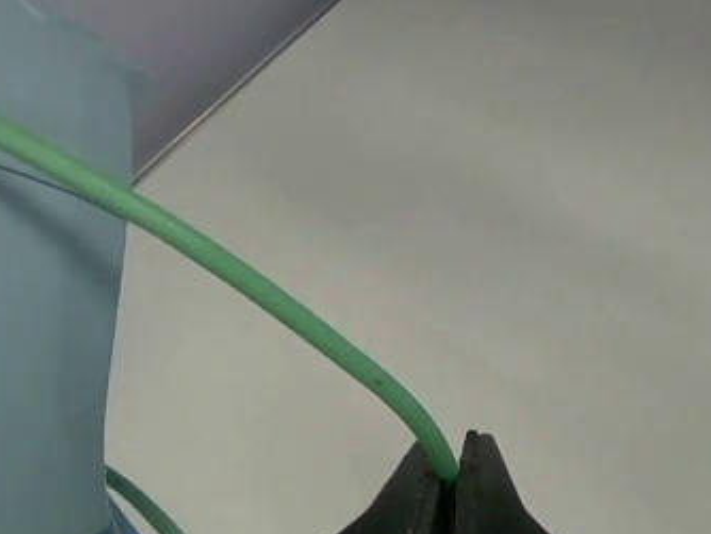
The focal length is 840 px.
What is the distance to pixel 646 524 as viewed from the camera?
405 mm

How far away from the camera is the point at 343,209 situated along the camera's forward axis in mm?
638

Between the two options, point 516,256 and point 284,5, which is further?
point 284,5

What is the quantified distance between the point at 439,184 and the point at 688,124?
0.18 meters

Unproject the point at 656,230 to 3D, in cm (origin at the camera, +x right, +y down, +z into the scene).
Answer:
(18.8, -2.4, 51.1)

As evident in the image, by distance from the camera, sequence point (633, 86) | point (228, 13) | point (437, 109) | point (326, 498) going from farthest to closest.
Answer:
point (228, 13) → point (437, 109) → point (633, 86) → point (326, 498)

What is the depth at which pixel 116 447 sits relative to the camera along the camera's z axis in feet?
1.93

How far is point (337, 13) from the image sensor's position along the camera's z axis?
79.7 centimetres

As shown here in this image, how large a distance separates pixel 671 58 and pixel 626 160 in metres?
0.10

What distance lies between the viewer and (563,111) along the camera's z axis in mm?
608

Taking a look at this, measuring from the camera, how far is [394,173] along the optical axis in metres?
0.64

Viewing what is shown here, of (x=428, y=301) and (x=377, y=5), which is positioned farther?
(x=377, y=5)

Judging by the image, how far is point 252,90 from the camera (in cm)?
77.7

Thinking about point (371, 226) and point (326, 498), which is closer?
point (326, 498)

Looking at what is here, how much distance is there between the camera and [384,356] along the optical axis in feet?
1.77

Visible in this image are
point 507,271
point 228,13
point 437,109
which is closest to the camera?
point 507,271

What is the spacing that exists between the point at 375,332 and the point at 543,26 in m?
0.30

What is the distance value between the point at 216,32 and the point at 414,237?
13.47 inches

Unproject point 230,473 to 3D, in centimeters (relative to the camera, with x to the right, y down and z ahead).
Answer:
(-7.7, 12.9, 53.4)

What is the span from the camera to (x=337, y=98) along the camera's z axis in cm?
72.0

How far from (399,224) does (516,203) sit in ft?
0.28

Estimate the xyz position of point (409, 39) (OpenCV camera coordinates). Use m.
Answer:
(0.048, -0.192, 0.731)

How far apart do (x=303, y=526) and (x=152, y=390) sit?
0.561 feet
